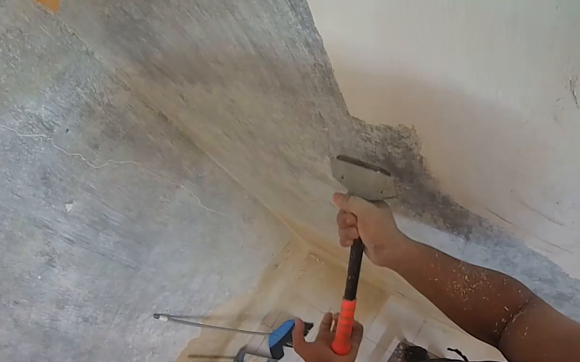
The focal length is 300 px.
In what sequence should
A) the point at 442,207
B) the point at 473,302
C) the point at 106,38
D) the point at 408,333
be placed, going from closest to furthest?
the point at 473,302 < the point at 442,207 < the point at 106,38 < the point at 408,333

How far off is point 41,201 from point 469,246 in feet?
3.625

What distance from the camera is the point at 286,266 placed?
1.870m

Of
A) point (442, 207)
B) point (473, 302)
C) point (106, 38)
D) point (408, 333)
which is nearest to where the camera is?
point (473, 302)

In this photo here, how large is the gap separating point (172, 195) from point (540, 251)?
1.113 metres

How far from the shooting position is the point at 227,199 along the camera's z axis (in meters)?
1.298

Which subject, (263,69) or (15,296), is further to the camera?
(15,296)

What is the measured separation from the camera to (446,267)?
1.063 ft

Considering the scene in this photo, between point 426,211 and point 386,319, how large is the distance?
1.505 meters

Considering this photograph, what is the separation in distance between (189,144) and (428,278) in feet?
3.091

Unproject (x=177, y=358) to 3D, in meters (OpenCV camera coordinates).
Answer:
(-0.654, 1.005, 1.385)

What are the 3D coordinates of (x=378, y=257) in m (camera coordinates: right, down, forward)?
(0.115, 0.097, 0.361)

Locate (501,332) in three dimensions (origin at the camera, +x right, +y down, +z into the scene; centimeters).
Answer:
(27.0, 18.0, 26.5)

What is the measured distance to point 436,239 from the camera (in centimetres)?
51.6

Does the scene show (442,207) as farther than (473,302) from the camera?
Yes

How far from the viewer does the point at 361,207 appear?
1.210 feet

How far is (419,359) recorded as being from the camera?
104.3cm

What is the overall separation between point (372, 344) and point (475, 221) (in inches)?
61.95

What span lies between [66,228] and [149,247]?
14.50 inches

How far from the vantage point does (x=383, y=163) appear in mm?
410

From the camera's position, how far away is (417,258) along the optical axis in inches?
13.33

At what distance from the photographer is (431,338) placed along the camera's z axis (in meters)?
1.494
